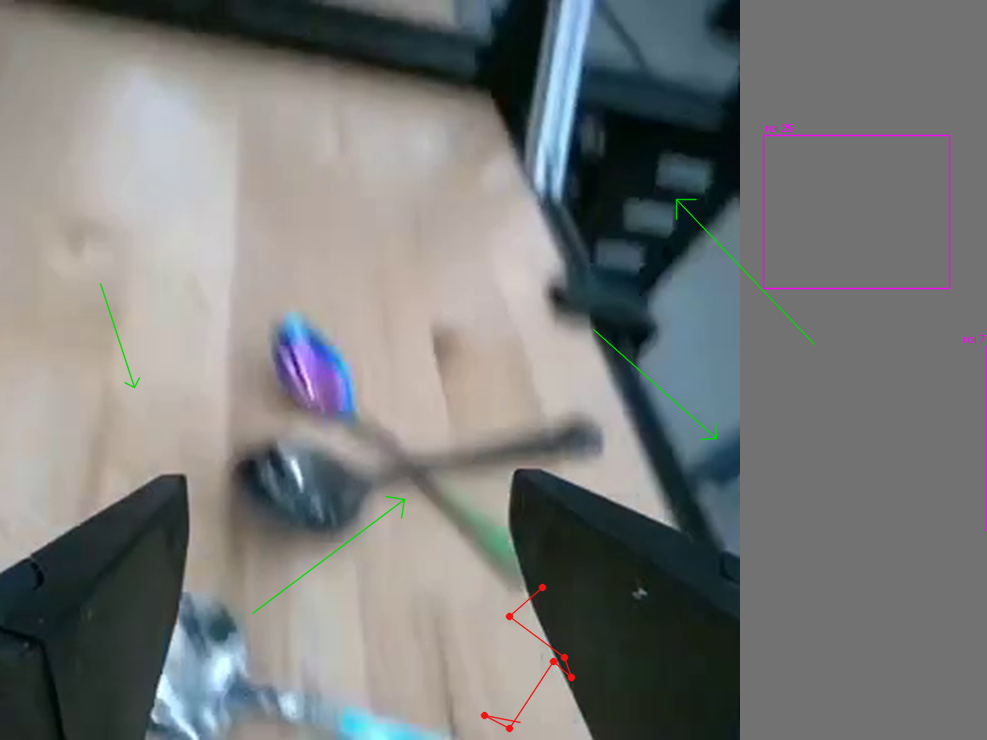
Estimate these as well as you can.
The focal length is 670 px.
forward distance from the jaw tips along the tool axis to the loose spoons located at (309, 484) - 10 centimeters.
